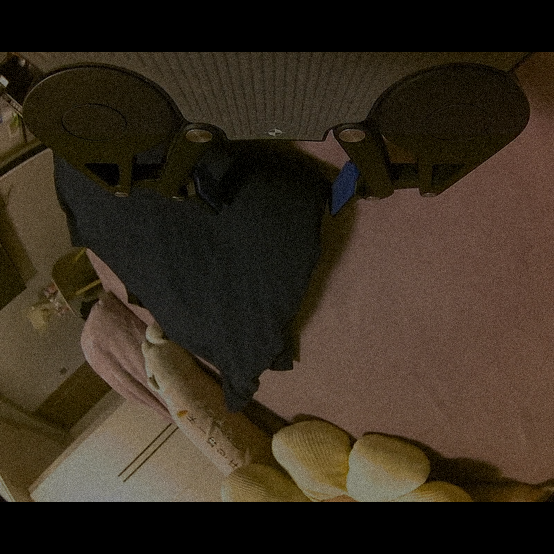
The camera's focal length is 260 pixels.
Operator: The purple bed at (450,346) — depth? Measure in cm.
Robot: about 17.3 cm
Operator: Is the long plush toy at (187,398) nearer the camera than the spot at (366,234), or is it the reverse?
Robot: the spot at (366,234)
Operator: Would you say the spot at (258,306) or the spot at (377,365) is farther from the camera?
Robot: the spot at (377,365)
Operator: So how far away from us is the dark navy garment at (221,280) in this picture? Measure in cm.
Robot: about 18.0 cm
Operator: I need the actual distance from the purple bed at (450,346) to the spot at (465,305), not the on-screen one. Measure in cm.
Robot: about 4.6 cm
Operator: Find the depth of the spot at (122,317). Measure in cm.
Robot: about 71.3 cm
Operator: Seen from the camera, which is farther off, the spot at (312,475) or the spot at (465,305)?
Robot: the spot at (312,475)
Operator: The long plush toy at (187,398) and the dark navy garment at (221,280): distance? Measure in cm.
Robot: about 44.6 cm
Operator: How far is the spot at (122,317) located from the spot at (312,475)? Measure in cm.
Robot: about 68.8 cm
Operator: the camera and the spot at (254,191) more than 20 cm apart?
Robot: no
